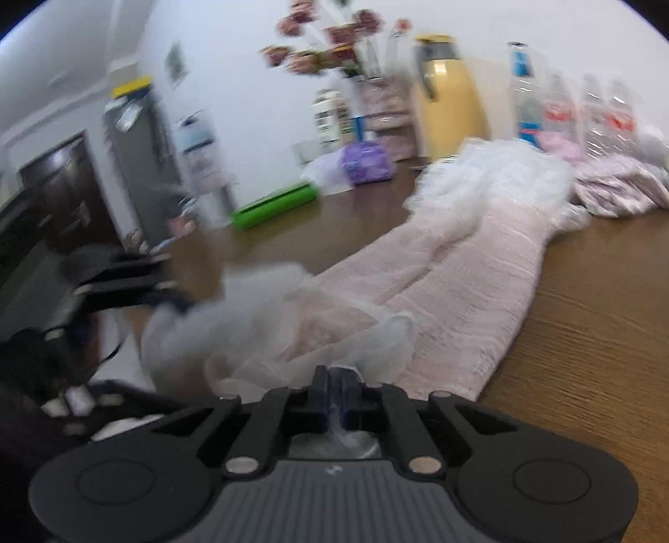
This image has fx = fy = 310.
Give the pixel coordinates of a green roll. column 274, row 207
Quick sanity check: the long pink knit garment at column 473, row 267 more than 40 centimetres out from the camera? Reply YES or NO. NO
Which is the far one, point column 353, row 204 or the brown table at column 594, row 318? Point column 353, row 204
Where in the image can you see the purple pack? column 366, row 163
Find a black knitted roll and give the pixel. No black knitted roll visible
